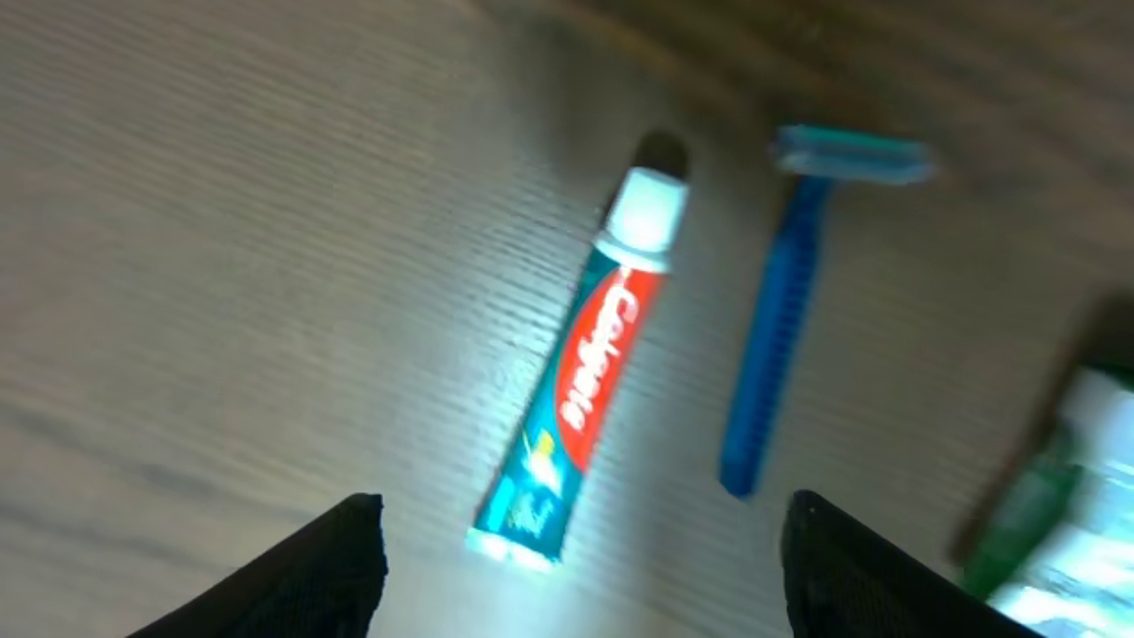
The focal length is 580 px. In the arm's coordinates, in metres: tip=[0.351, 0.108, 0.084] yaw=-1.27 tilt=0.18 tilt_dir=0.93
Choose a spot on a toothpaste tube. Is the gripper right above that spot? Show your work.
Toothpaste tube: at (518, 532)
Where the gripper would land: (595, 360)
Error right in the picture ≈ -0.025 m
Error up in the picture ≈ -0.072 m
Picture right, in the arm's axes = (cos(yaw), sin(yaw)) = (cos(-1.27), sin(-1.27)) = (0.296, -0.955)
Picture up, in the arm's axes = (-sin(yaw), cos(yaw)) = (0.955, 0.296)
Move = error right * picture right + error up * picture up = -0.025 * (0.296, -0.955) + (-0.072) * (0.955, 0.296) = (-0.076, 0.003) m
Goal = tip + move = (0.351, 0.108) + (-0.076, 0.003) = (0.275, 0.111) m
Length of the move = sqrt((-0.076)^2 + 0.003^2) = 0.076 m
Lined up (within 0.02 m)? 0.076 >= 0.02, so no
